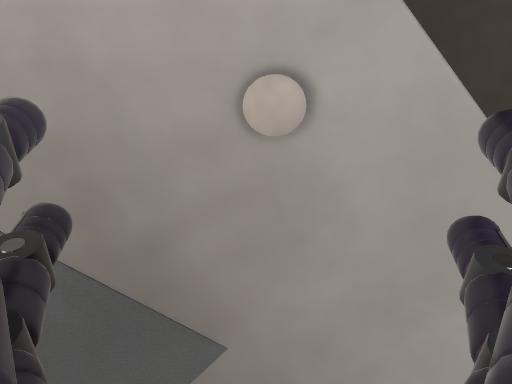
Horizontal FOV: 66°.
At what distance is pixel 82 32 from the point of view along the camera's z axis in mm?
249

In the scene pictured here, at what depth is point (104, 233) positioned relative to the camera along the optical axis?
32.5 centimetres

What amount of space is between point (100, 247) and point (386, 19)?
0.275m

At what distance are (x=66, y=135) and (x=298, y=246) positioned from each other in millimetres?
196

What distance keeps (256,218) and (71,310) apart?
20.3cm

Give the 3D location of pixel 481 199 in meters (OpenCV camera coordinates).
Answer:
(0.170, 0.006, 0.298)

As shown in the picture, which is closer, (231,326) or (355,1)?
(355,1)

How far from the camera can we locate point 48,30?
24.9 cm

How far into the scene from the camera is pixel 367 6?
0.776 feet

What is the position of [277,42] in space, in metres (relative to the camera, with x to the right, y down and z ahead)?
(0.014, -0.094, 0.248)

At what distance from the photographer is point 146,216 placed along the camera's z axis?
1.035ft

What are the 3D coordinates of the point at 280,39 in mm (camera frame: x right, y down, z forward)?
(15, -96, 247)

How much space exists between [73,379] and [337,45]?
41.7cm

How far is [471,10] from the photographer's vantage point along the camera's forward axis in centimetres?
90.8

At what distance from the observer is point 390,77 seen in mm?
256

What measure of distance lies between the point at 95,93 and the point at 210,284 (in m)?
0.182

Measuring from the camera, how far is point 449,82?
10.10 inches

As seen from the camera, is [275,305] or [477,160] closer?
[477,160]

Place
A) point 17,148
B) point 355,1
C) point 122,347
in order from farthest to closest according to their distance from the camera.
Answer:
point 122,347 → point 355,1 → point 17,148

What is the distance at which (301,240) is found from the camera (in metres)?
0.322

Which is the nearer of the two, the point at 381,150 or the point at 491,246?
the point at 491,246

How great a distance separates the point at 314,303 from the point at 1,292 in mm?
314

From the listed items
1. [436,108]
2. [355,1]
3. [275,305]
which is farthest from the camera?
[275,305]
